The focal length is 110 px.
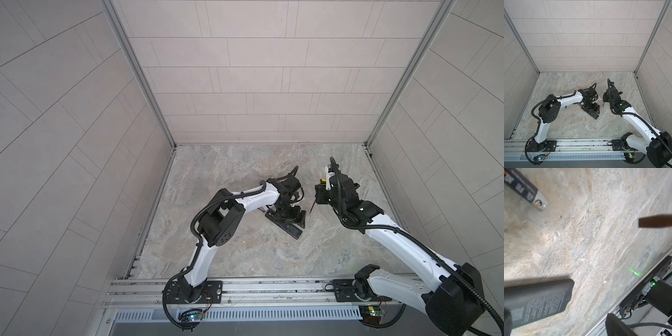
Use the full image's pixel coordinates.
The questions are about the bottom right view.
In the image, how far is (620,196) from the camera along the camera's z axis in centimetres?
13.7

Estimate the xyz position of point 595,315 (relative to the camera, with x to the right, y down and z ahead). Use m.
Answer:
(0.013, 0.119, 0.238)

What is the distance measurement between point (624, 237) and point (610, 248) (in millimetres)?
31

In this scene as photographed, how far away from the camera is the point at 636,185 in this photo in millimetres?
148

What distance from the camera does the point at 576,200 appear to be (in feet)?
0.320

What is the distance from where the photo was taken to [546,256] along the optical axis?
0.098 metres

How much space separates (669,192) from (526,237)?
22.8 cm

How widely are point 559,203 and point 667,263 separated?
0.375 metres

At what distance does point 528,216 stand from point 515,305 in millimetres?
69

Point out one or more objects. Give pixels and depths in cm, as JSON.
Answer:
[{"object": "remote", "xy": [536, 301], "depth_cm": 9.7}]

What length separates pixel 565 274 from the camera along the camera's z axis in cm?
12.6

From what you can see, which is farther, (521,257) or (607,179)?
(607,179)

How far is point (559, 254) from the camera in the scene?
0.108m

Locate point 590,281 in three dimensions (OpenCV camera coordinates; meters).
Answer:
(0.002, 0.041, 0.171)

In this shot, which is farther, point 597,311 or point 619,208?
point 597,311

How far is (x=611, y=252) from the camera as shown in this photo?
0.174 meters

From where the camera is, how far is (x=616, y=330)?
0.086 meters

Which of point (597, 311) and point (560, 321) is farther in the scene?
point (597, 311)
